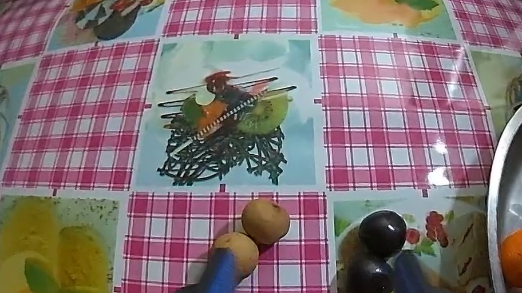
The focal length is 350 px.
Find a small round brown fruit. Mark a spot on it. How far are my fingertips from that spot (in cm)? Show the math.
Where the fingertips would meet: at (309, 254), depth ≈ 13.1 cm
Small round brown fruit: at (264, 220), depth ≈ 17.5 cm
Ahead = object depth − fingertip depth = 17.5 − 13.1 = 4.4 cm
Right of the fingertips ≈ -2.3 cm
Down from the fingertips ≈ -0.6 cm
Straight-line distance = √(ahead² + right² + down²) = √(4.4² + (-2.3)² + (-0.6)²) = 5.0 cm
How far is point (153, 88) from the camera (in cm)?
22.9
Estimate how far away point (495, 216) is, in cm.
17.2
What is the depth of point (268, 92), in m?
0.232
